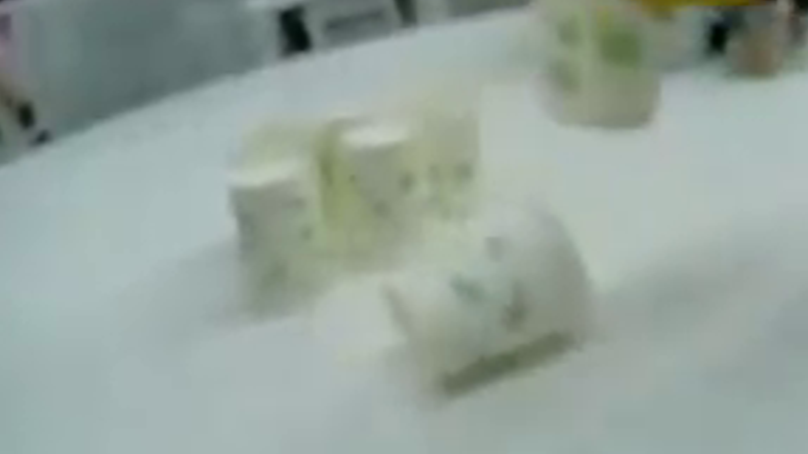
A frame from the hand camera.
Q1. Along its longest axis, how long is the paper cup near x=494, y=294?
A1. 0.096m

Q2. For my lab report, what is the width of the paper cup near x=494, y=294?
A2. 0.067m

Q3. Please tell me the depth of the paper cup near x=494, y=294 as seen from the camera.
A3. 0.286m

